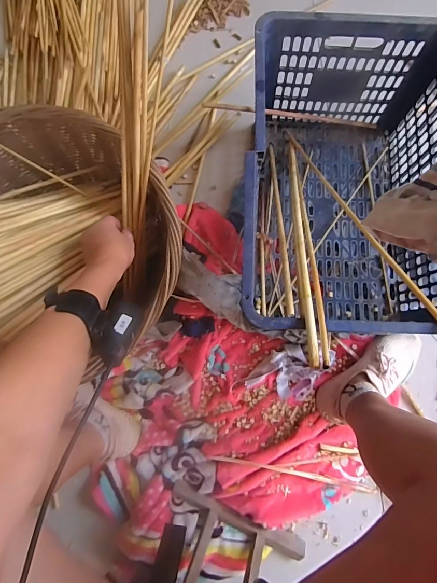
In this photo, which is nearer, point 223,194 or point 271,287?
point 271,287

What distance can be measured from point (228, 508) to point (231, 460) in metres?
0.084

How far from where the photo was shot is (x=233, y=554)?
2.300ft

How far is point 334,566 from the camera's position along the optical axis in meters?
0.397

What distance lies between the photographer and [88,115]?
51.5 centimetres

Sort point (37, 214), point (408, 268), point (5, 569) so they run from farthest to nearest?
1. point (408, 268)
2. point (37, 214)
3. point (5, 569)

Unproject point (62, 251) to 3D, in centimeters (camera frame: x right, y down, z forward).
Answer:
(-23.8, -6.5, 55.4)

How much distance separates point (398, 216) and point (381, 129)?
2.010 ft

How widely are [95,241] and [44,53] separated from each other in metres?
0.611

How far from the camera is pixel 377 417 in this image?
48.8 centimetres

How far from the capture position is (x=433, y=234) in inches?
9.39

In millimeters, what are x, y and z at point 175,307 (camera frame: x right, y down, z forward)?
(-82, 28, 703)

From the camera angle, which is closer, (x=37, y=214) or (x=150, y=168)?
(x=150, y=168)

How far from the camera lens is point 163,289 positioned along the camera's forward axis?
1.668 feet

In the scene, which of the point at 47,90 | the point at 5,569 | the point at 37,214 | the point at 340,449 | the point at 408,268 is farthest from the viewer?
the point at 47,90

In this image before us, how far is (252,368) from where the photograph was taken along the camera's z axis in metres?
0.742

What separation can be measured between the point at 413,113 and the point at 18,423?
77.4 cm

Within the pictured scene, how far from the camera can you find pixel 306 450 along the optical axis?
0.710 metres

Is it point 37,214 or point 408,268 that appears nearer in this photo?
point 37,214

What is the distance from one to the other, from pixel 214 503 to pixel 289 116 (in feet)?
2.643

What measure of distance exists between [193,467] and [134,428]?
0.138m

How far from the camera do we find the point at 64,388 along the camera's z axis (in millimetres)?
334

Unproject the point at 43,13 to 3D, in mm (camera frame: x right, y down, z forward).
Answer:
(-403, -645, 773)
